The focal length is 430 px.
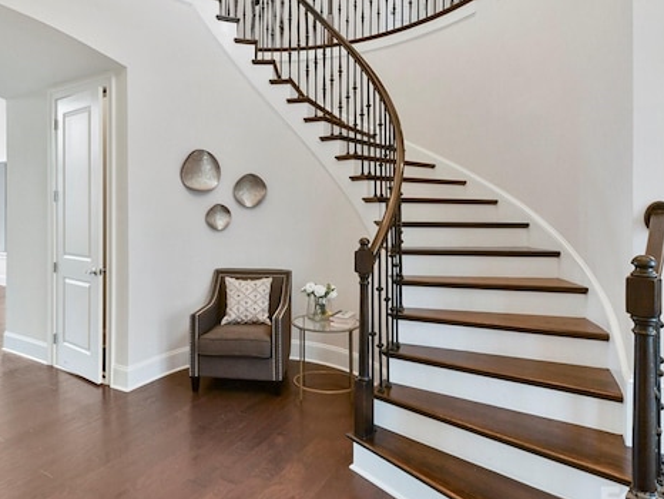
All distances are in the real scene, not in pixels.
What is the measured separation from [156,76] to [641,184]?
10.5 feet

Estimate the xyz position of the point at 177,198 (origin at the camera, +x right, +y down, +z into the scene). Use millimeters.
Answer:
(-1302, -427, 3457)

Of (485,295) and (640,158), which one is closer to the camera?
(640,158)

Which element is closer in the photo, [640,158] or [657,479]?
[657,479]

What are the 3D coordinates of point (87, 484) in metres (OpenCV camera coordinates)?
(-1.23, 1.17, 2.09)

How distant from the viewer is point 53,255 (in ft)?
11.8

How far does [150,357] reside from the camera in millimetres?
3383

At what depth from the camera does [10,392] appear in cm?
307

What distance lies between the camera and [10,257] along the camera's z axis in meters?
3.92

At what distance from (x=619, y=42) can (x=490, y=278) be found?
4.92 ft

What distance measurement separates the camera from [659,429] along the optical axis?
1497mm

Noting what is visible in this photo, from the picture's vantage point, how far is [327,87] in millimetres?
5025

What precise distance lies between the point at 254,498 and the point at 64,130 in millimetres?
3259

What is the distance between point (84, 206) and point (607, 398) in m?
3.65

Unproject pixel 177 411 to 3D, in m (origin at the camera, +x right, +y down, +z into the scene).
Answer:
(-1.07, 1.11, 2.92)

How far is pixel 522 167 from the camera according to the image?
142 inches

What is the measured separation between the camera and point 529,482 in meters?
1.96

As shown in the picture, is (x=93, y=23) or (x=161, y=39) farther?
(x=161, y=39)

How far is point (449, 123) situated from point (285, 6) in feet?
11.5

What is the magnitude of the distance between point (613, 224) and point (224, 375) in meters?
2.64

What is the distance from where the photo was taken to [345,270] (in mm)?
3817

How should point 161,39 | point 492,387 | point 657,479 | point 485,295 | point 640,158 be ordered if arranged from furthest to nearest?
point 161,39 → point 485,295 → point 492,387 → point 640,158 → point 657,479

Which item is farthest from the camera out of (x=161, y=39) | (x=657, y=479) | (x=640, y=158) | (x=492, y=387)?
(x=161, y=39)
